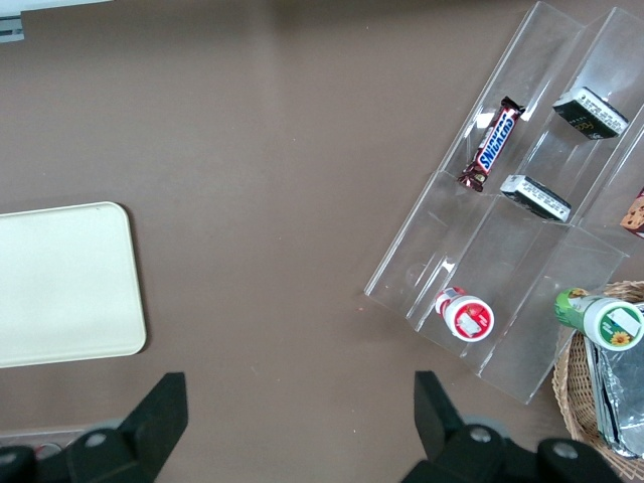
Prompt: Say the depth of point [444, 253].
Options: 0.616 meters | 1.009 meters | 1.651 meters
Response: 0.616 meters

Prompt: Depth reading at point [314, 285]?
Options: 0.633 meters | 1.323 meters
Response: 0.633 meters

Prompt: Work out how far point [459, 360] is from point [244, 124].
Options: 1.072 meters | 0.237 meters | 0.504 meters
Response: 0.504 meters

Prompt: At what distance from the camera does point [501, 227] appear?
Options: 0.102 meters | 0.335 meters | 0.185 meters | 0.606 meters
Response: 0.606 meters

